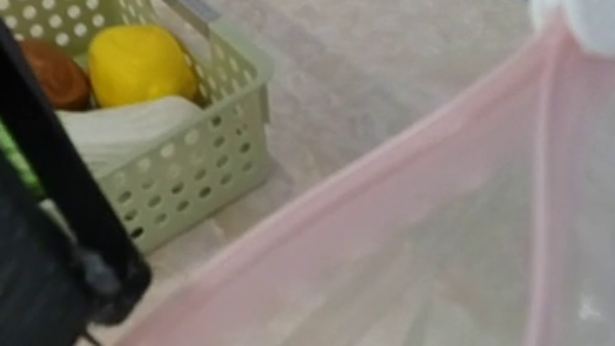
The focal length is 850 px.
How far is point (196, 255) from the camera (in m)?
0.47
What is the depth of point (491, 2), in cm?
57.0
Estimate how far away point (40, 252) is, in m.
0.13
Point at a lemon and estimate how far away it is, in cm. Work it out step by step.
Pixel: (138, 67)
Edges: (90, 68), (185, 59)
Span in pixels = sqrt((185 - 90)**2 + (68 - 59)**2) = 95 px
Actual span ~ 5.9 cm
Depth = focal length * actual span / span in pixels = 850 * 5.9 / 95 = 52.8 cm
